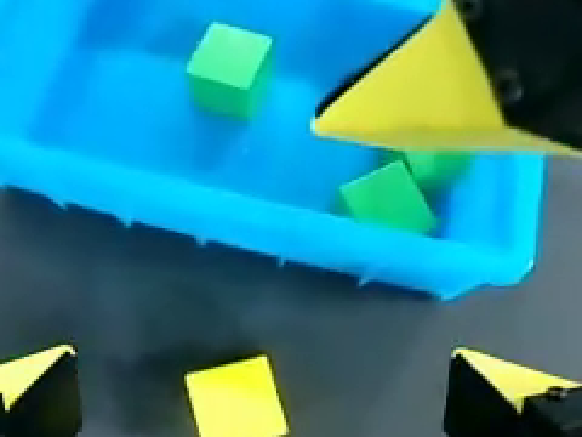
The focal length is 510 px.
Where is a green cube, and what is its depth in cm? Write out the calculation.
Pixel: (229, 64)
Edges: (191, 61), (264, 80)
Size in the image = sqrt((264 - 191)^2 + (80 - 61)^2) = 75 px
Actual size: about 3.2 cm
Depth = focal length * actual size / size in the image = 510 * 3.2 / 75 = 21.8 cm
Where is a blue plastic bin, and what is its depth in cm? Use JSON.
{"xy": [56, 88], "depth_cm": 24.3}
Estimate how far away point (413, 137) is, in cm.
7.0
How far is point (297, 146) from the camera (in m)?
0.23
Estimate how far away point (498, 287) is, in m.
0.21
